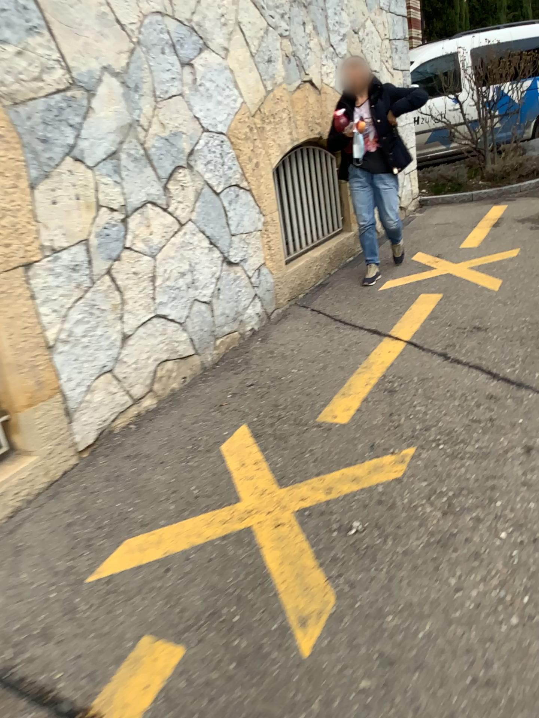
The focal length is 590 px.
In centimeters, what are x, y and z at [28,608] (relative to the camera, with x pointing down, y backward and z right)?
(80, -184, -74)

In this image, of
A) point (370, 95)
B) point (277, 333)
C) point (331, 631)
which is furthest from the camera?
point (370, 95)

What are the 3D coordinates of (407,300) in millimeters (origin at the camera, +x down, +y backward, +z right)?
(-342, -3971, 929)

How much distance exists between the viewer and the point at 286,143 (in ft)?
13.6

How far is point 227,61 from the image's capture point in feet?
11.3

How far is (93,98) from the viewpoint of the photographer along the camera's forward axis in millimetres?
2557

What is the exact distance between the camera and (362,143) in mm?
4125

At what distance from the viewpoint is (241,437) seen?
8.41ft

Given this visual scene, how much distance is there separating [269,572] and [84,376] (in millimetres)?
1253

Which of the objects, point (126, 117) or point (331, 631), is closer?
point (331, 631)

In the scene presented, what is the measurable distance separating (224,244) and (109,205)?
0.95 metres

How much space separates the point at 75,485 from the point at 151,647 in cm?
96

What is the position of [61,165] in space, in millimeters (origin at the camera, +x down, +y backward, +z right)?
(-765, -2443, -850)

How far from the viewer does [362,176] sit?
4.23 metres

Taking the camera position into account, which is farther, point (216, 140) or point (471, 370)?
point (216, 140)

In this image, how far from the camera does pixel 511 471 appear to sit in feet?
6.84

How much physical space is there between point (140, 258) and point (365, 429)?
1345 millimetres

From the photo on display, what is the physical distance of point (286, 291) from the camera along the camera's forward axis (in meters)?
4.22

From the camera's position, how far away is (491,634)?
4.90ft

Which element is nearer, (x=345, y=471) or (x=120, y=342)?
(x=345, y=471)

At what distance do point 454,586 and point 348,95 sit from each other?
3.45m

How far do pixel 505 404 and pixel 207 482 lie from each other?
1.29 meters

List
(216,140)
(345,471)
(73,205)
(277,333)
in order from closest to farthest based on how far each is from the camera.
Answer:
(345,471), (73,205), (216,140), (277,333)
